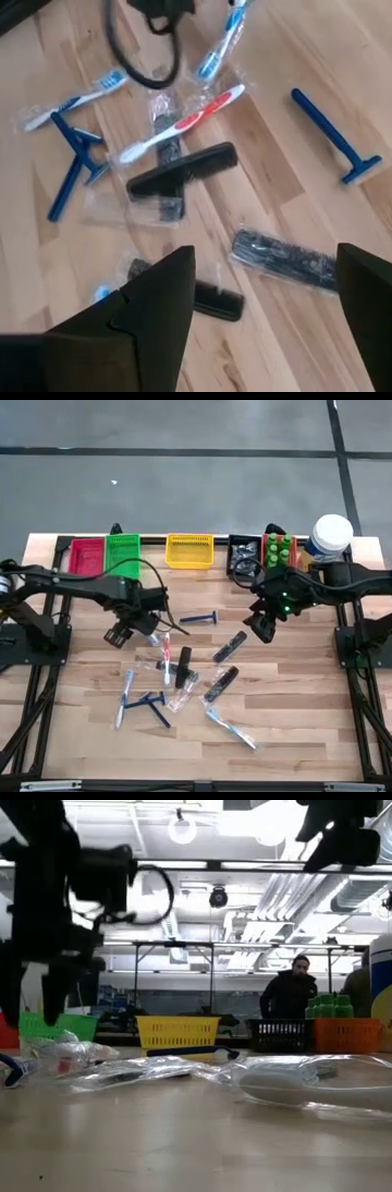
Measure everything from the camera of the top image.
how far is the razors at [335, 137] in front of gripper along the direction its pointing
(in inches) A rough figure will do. 9 in
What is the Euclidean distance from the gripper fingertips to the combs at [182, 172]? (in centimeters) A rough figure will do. 28 cm
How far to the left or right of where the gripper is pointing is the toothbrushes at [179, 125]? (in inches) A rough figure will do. Left 3 in
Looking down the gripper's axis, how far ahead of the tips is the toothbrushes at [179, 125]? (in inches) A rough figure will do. 12 in
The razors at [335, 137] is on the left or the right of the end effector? Right
